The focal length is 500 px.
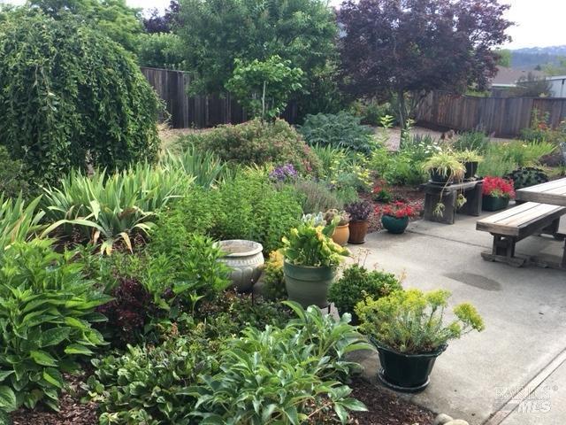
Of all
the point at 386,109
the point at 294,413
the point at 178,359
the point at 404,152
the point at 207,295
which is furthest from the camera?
the point at 386,109

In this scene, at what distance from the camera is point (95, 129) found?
622cm

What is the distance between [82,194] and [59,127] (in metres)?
0.94

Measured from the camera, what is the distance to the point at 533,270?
5570mm

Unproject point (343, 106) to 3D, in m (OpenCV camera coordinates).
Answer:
(1.91, -3.33, 15.91)

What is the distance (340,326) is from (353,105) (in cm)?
1478

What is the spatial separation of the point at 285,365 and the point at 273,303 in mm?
1655

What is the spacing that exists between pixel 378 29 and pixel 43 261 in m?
11.6

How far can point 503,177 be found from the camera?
9.83 m

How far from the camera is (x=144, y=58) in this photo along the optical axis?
65.4 feet

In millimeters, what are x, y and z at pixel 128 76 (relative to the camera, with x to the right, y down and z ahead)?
(-1985, -1746, 6488)

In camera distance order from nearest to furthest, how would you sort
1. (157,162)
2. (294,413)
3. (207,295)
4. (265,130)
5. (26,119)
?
(294,413) < (207,295) < (26,119) < (157,162) < (265,130)

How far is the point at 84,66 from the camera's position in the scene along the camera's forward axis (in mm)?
5977

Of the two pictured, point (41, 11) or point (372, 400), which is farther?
point (41, 11)

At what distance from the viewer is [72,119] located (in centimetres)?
575

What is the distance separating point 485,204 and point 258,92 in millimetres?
6534

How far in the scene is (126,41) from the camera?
23500mm

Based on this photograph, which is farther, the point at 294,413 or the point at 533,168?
the point at 533,168

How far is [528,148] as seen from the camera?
12.1 m

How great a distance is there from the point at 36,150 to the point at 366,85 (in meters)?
9.59

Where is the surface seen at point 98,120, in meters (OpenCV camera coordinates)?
(-2.27, -1.13, 6.20)

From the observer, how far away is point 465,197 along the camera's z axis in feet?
27.1

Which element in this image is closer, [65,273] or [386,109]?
[65,273]
